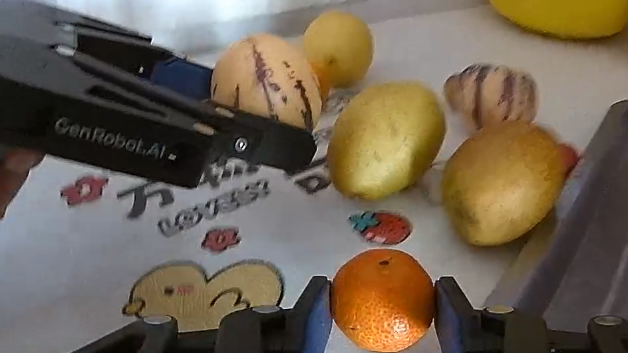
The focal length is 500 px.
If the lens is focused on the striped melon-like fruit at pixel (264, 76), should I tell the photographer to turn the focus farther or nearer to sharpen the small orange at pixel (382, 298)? nearer
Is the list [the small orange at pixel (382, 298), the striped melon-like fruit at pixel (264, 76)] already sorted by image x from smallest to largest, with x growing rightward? no
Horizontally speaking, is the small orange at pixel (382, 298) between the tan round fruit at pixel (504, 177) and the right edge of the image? no
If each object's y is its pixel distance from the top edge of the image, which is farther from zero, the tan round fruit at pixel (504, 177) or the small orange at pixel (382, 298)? the small orange
